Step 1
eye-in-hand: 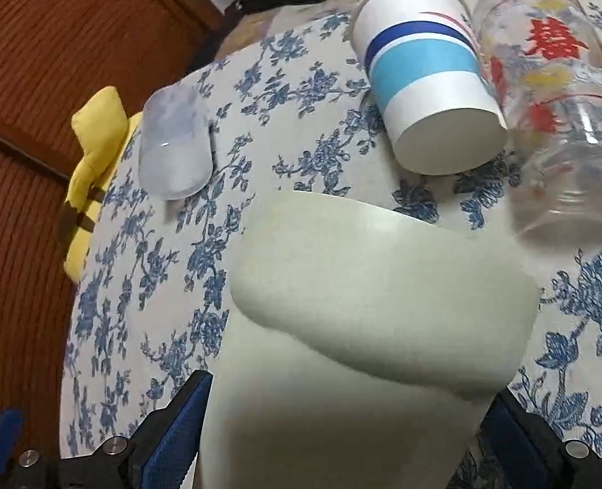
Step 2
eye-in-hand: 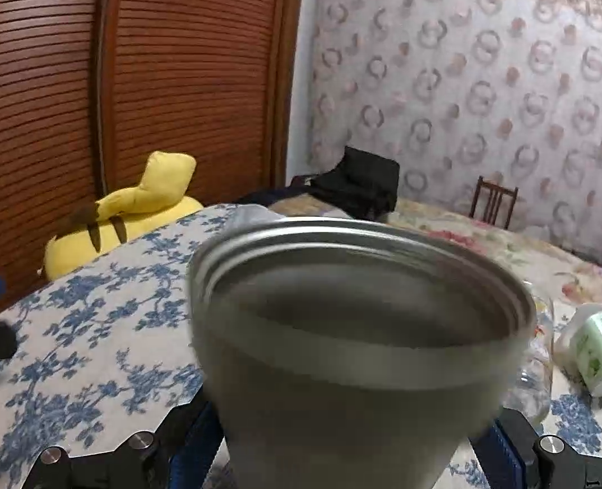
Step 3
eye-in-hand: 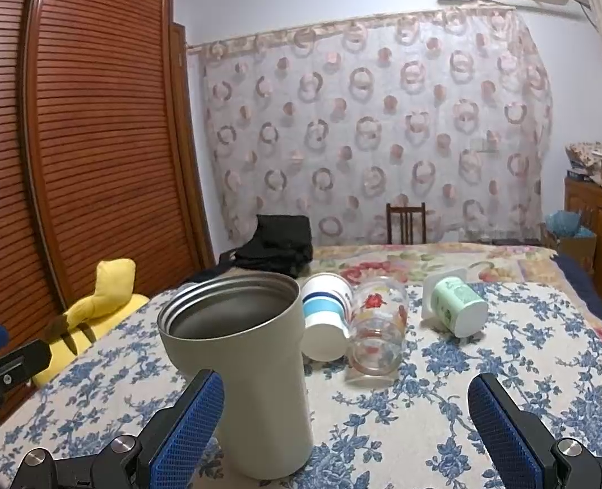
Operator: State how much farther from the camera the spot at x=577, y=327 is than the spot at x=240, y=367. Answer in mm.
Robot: 129 mm
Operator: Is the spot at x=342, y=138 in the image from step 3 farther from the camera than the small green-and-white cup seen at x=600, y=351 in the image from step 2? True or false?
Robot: True
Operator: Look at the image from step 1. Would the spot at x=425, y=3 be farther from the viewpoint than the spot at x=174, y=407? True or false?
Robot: True
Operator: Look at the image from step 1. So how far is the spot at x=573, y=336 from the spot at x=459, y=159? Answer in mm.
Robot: 90 mm
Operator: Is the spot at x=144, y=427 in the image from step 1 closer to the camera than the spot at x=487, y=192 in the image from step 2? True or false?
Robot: True
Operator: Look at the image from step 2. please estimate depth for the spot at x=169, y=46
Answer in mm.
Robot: 793 mm
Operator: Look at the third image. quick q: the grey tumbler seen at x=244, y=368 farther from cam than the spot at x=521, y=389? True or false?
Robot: False
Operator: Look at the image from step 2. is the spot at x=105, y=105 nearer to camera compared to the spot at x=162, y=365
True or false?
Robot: False
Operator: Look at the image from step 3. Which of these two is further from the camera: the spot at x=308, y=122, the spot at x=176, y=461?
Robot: The spot at x=308, y=122
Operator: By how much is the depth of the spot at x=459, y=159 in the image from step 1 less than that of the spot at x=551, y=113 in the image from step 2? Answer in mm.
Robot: 1277 mm
